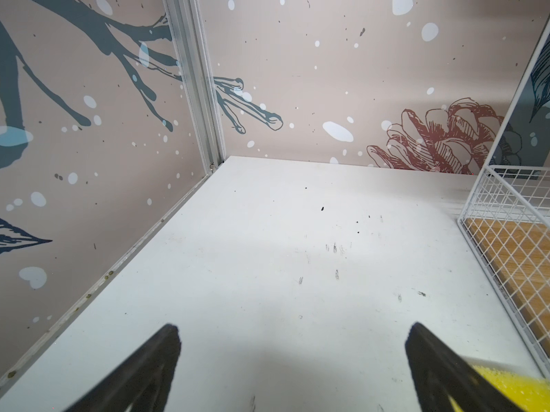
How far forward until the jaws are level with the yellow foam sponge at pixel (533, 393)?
Roughly 0.7 inches.
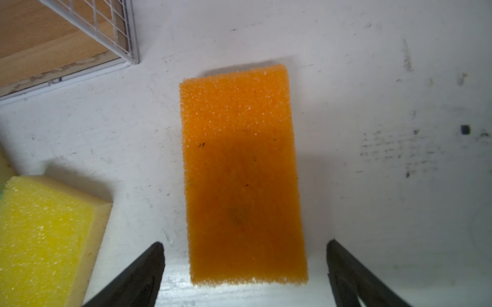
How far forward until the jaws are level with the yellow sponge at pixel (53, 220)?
Roughly 0.9 inches.
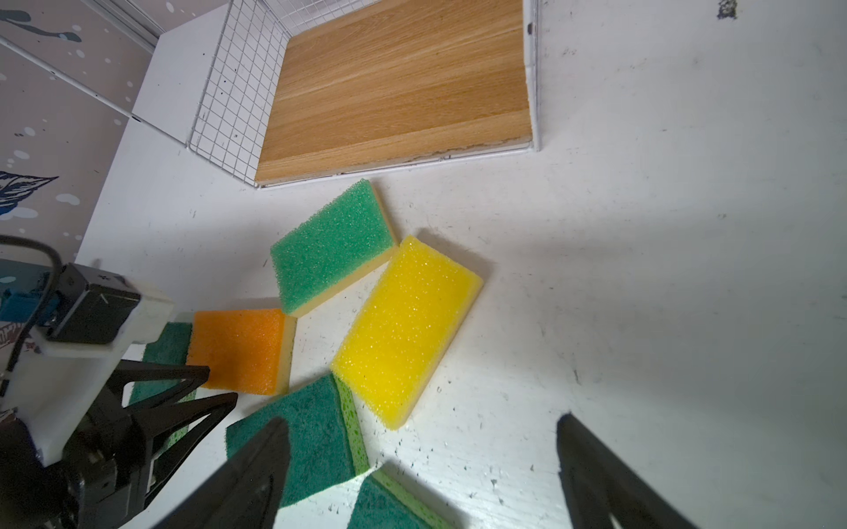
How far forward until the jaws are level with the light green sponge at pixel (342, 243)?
Roughly 6.8 inches.
